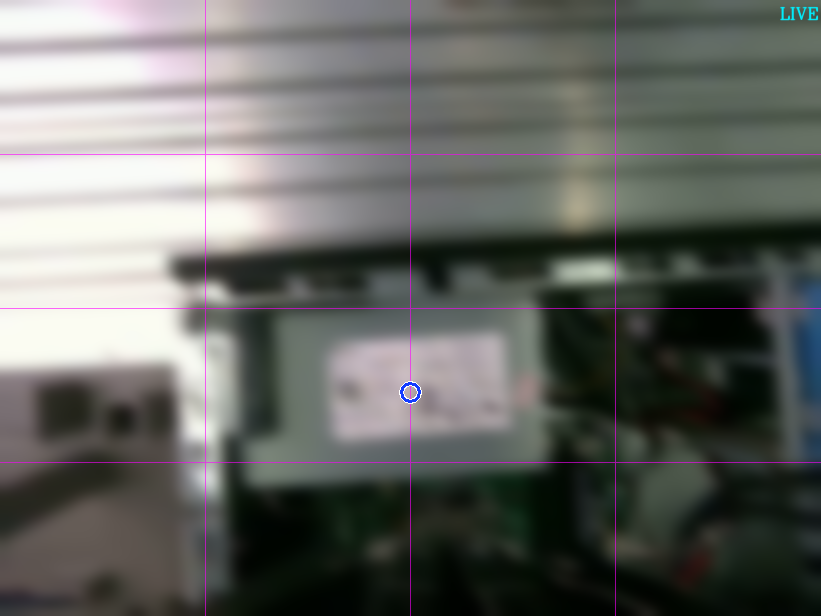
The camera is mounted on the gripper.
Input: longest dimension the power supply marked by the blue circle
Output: Approximately 4.5 inches
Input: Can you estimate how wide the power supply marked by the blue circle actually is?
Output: Approximately 3.1 inches
